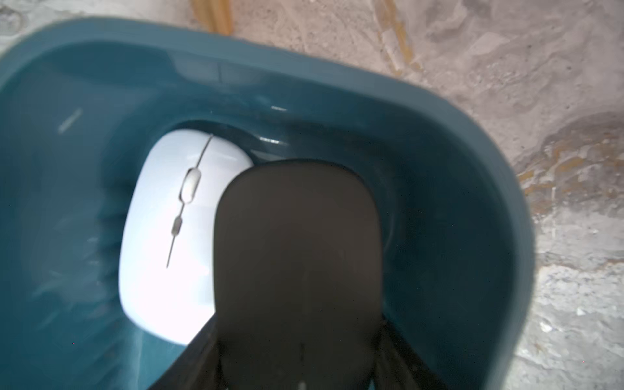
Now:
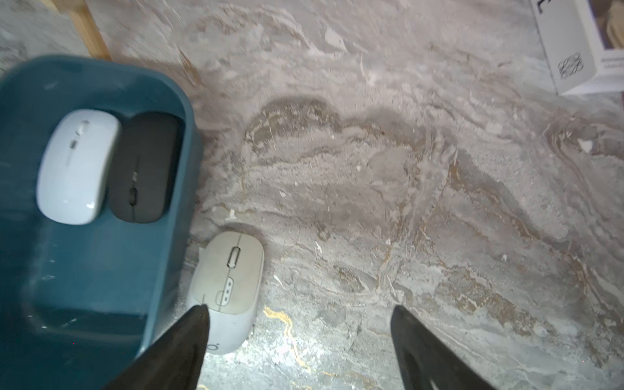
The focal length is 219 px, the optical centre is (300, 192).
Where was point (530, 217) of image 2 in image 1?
out of view
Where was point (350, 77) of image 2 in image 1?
out of view
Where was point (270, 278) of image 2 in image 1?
out of view
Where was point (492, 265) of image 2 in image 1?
out of view
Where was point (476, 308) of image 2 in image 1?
out of view
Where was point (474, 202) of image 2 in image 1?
out of view
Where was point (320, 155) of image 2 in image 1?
out of view
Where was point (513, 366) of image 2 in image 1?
out of view
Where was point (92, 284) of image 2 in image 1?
out of view
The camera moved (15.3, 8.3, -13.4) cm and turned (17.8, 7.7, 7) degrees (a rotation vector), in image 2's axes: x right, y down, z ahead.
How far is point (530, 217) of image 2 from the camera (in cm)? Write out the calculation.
In image 1: out of view, so can't triangulate
Depth by eye: about 27.4 cm
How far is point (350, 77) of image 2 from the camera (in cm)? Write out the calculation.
In image 1: out of view, so can't triangulate
Depth by eye: about 28.5 cm
